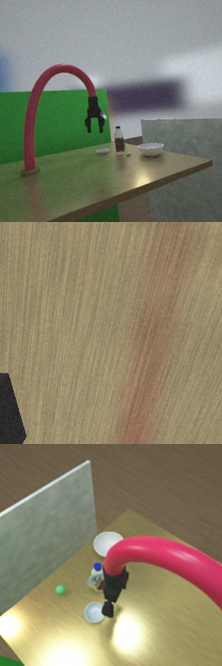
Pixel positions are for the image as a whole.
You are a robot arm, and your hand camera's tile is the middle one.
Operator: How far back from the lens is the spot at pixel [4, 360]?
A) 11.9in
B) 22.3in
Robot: A) 11.9in
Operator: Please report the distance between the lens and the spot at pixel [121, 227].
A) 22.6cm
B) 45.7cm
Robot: A) 22.6cm
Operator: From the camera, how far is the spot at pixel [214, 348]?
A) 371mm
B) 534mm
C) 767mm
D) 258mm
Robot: D) 258mm
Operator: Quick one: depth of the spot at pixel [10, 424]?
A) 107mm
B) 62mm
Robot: A) 107mm
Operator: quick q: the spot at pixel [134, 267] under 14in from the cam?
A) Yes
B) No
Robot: A) Yes
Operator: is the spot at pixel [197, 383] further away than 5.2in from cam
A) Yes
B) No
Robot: A) Yes
